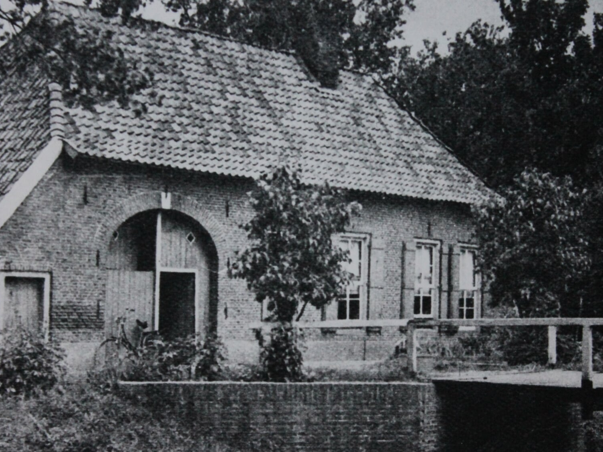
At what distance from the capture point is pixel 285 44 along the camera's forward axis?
84.2 ft

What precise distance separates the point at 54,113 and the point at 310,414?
692cm

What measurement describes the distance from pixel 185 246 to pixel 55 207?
271 centimetres

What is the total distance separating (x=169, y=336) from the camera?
17.4m

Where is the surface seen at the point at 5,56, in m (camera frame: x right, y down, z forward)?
(-5.64, -3.24, 17.35)

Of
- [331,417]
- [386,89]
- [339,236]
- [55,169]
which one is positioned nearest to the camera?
[331,417]

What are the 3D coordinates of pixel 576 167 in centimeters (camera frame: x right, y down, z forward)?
(610, -129, 2043)

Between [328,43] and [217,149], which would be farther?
[328,43]

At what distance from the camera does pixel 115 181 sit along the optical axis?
15990 millimetres

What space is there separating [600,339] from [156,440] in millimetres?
11407

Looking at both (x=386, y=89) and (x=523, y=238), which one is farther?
(x=386, y=89)

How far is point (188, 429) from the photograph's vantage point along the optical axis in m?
12.0

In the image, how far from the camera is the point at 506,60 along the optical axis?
830 inches

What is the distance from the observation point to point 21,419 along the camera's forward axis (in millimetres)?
10770

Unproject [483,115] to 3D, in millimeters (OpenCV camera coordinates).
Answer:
(4486, -2732, 22601)

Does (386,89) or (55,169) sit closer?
(55,169)

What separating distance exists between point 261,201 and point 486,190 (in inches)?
380

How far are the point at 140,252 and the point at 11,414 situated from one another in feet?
20.3

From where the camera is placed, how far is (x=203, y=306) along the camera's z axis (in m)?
17.1

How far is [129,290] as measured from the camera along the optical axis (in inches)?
645

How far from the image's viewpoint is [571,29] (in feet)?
63.7

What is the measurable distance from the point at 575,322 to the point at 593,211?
259 inches

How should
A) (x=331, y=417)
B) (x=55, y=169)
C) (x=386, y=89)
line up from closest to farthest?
(x=331, y=417), (x=55, y=169), (x=386, y=89)
